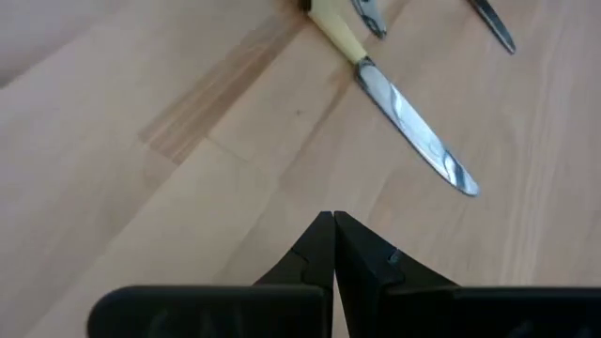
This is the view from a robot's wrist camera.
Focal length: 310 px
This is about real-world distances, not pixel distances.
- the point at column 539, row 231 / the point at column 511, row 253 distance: 2.6 centimeters
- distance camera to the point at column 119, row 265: 12.4 centimeters
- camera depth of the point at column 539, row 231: 16.8 centimeters
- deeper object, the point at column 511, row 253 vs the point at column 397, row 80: the point at column 397, row 80
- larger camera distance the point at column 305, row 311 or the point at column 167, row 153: the point at column 167, row 153
